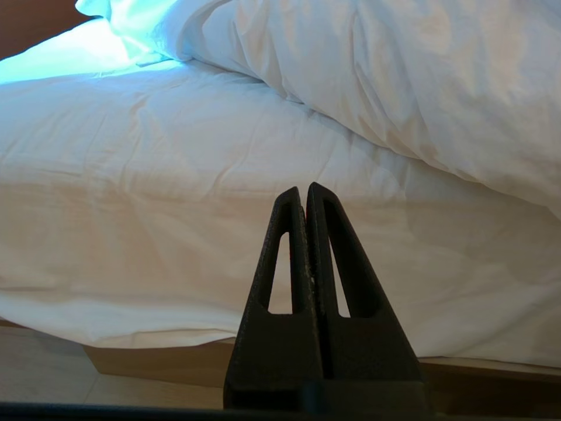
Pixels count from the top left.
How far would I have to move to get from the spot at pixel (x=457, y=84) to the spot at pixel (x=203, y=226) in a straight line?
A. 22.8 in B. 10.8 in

B

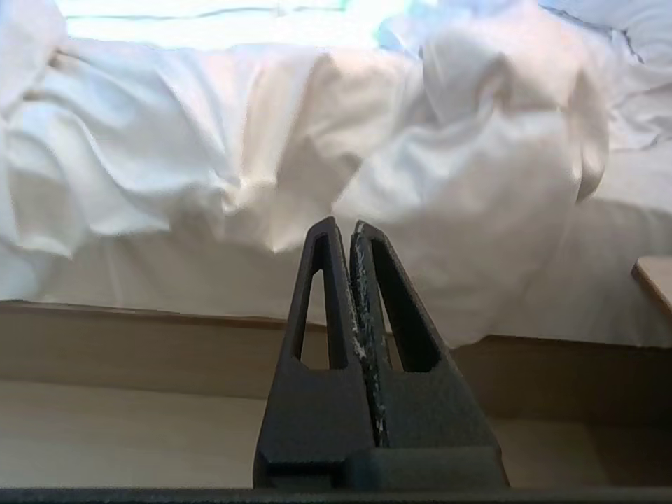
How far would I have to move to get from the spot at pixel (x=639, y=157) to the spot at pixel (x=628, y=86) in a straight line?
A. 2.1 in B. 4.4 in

B

